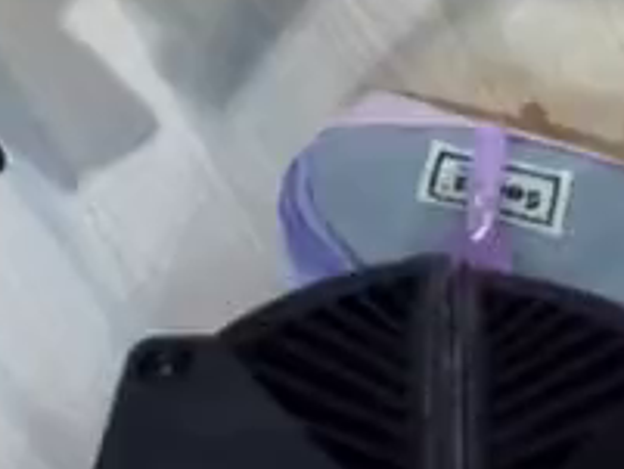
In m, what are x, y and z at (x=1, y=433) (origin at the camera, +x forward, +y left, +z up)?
(0.425, 0.110, -0.071)

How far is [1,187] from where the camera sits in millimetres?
402

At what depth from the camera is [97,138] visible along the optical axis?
1.272 feet

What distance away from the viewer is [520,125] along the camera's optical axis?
346 millimetres

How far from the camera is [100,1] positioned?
0.38 m

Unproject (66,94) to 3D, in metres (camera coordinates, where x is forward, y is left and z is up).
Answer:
(0.387, 0.080, 0.047)

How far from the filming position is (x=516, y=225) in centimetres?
28.2

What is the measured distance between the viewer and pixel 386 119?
0.33 metres

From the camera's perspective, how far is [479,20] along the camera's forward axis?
34.3 centimetres

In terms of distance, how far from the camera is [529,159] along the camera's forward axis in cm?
30.2

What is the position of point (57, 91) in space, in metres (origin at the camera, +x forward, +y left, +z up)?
(0.388, 0.083, 0.048)

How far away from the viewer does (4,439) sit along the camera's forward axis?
0.42 metres
